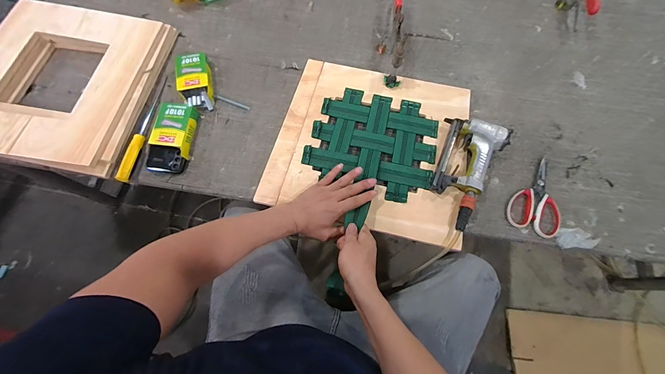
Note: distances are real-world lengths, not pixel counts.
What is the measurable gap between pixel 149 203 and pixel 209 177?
70.5 centimetres

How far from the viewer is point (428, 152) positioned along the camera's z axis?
655 millimetres

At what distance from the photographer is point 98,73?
691mm

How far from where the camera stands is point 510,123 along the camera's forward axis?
0.69m

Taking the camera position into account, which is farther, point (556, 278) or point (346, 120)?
point (556, 278)

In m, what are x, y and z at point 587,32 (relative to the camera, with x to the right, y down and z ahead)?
(0.709, -0.428, 0.799)

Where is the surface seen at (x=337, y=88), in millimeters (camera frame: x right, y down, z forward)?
(14, -244, 716)

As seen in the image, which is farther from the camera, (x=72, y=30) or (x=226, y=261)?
(x=72, y=30)

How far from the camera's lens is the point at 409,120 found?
68.0cm

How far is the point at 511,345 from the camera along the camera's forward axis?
96.8cm

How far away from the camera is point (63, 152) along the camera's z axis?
2.031 feet

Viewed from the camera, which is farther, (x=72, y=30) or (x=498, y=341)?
(x=498, y=341)

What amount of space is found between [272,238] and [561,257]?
110.6cm

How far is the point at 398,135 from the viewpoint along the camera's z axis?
66.8 cm

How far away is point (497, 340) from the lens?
0.99 metres

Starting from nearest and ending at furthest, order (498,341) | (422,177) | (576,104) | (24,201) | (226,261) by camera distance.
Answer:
1. (226,261)
2. (422,177)
3. (576,104)
4. (498,341)
5. (24,201)

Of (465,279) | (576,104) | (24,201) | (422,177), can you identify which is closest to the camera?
(465,279)

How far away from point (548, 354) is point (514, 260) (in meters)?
0.31

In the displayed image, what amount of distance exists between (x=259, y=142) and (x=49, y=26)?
64.3 cm

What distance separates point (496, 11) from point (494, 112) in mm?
349

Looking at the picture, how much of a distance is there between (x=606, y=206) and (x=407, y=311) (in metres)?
0.50

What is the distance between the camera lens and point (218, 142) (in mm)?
680

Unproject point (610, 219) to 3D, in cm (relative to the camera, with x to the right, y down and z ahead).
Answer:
(59.0, 6.8, 61.1)
